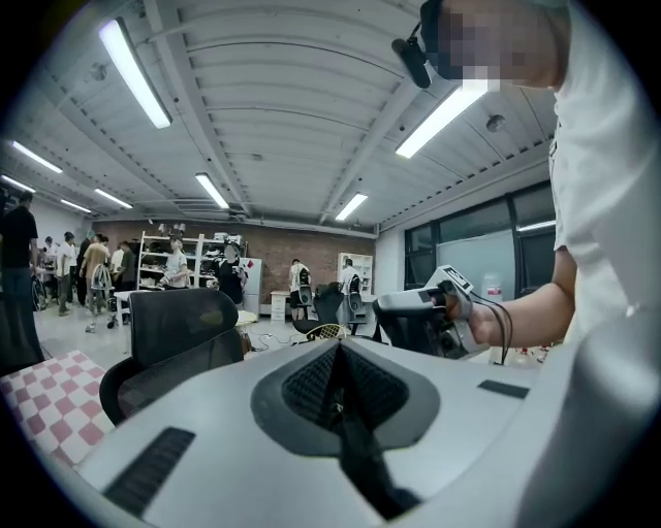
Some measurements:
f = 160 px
Which is more close to camera, the spot at (263, 295) or the spot at (428, 225)? spot at (428, 225)
What depth would a depth sensor at the camera report for the spot at (397, 283)? Use feet. No need to be exact. Leave out the unit. 13
How far is the spot at (351, 172) from where the picture was taken? Use feet. No need to be exact. Leave out the unit. 7
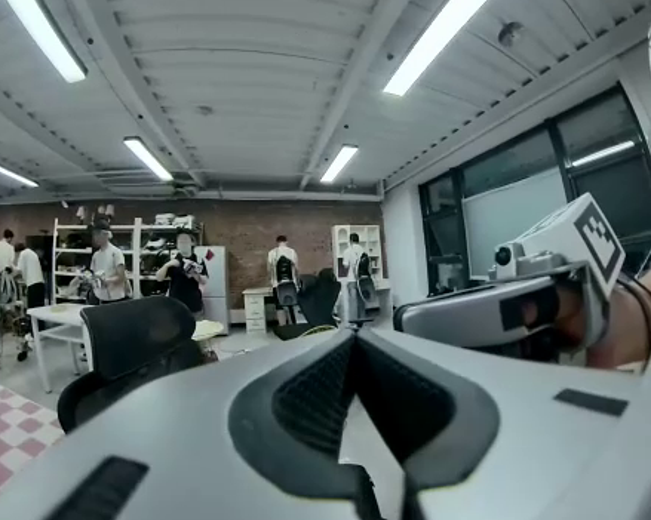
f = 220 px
Which is more close to camera, the spot at (239, 94) or the spot at (405, 258)? spot at (239, 94)
What depth would a depth sensor at the camera report for the spot at (281, 160)? Use feet. No need to be exact. Leave out the unit. 11
How far is the spot at (536, 205) from where the picture was taken? Use feet. No need to be exact. Leave out the unit. 7
